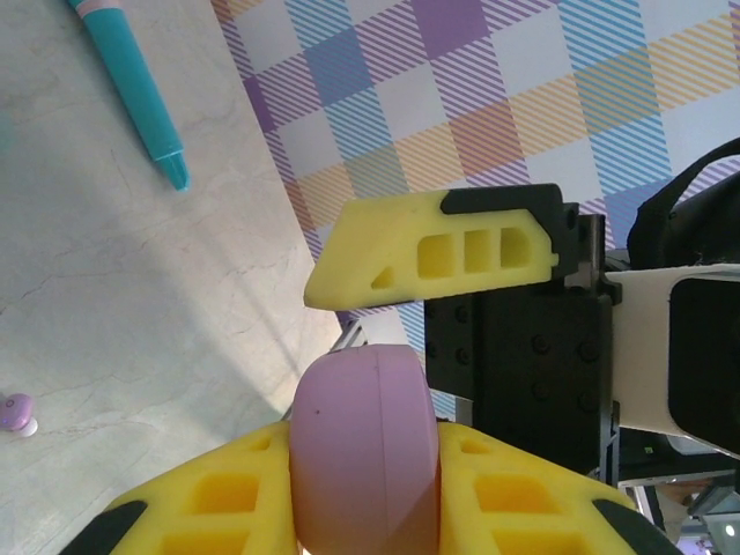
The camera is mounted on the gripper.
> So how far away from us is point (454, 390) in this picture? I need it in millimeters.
The depth is 172 mm.
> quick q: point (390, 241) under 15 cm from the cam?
yes
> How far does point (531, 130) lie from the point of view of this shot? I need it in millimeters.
Its depth is about 644 mm.
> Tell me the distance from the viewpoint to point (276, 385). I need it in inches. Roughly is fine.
I'd estimate 21 in.
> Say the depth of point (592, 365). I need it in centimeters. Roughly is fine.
I'd say 14 cm.
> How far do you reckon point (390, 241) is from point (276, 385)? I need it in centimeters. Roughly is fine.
Best guess: 48 cm.
